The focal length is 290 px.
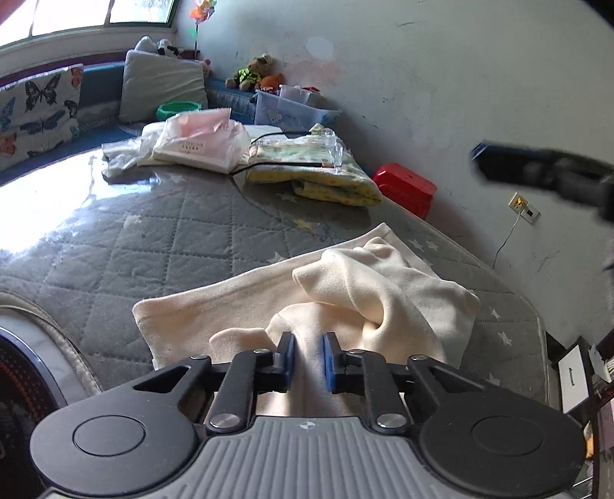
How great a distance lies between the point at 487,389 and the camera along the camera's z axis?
0.217 feet

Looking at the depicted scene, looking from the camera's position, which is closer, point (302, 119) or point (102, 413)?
point (102, 413)

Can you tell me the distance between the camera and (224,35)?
1.562 metres

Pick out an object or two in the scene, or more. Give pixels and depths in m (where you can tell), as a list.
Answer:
- pink plastic bag [200,138]: 0.327 m
- cream garment [307,303]
- folded yellow-patterned blanket [319,172]: 0.353 m
- grey quilted mattress [161,245]: 0.231 m

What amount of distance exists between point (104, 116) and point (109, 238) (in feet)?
5.380

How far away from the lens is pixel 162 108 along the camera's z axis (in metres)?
1.276

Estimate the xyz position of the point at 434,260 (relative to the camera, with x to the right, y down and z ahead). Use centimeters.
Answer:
(16.8, -1.2, 35.5)

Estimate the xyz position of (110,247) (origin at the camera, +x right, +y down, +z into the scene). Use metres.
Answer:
(-0.177, -0.020, 0.209)

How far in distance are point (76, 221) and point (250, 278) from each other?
201mm

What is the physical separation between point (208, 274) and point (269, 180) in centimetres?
17.7

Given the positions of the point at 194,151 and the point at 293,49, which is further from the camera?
the point at 293,49

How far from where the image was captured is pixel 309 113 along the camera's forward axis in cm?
131.5

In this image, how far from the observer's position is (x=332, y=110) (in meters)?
1.359

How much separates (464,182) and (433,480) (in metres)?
1.598

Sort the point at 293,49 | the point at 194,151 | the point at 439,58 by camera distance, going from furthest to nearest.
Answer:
1. the point at 293,49
2. the point at 439,58
3. the point at 194,151

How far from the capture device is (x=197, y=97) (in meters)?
1.504

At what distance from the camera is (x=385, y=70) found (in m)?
1.246

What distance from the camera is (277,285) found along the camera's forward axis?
0.210m
